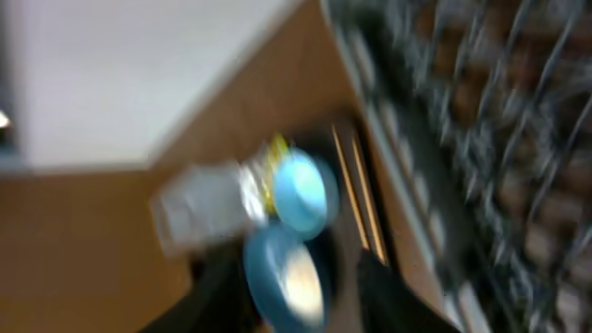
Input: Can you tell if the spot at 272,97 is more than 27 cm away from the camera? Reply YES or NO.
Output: YES
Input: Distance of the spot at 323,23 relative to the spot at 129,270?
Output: Approx. 103.7 cm
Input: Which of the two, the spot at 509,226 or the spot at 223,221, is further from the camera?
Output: The spot at 223,221
